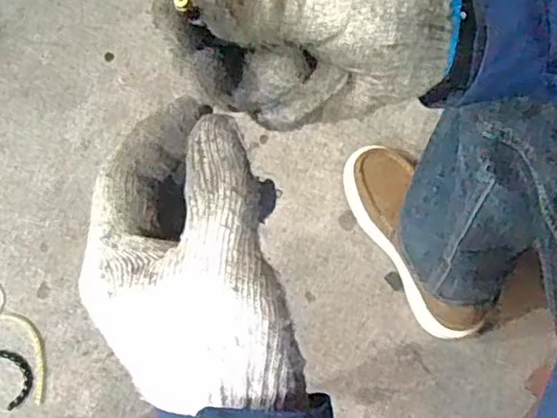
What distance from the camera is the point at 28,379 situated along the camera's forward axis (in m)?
0.799

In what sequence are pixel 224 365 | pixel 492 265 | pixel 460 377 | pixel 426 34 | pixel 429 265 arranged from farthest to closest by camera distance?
pixel 460 377
pixel 429 265
pixel 492 265
pixel 426 34
pixel 224 365

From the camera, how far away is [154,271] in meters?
0.252

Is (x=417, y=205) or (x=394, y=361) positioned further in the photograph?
(x=394, y=361)

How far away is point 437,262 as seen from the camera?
74.3cm

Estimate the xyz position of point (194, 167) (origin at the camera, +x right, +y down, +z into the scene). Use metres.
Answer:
(-0.035, -0.017, 0.264)

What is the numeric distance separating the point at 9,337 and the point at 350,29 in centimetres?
70.4

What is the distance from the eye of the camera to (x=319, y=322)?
33.70 inches

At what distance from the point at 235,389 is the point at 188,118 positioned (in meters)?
0.113

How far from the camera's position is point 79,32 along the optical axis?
978mm

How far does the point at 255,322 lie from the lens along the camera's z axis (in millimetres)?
243

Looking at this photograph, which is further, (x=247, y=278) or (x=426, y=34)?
(x=426, y=34)

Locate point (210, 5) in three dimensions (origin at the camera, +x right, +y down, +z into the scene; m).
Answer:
(-0.027, -0.080, 0.246)

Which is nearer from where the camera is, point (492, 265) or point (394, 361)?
point (492, 265)

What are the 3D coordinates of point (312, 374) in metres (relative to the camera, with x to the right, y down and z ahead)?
(0.043, 0.212, 0.830)

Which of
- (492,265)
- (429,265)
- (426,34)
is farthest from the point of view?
(429,265)

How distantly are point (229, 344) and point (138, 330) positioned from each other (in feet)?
0.127

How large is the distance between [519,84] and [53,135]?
733mm

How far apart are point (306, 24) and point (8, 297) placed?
0.699 metres

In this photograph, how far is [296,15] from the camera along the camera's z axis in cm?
26.8

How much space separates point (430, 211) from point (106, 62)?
55.0cm

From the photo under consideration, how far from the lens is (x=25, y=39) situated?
0.965 m

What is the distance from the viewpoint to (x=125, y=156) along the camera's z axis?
10.66 inches
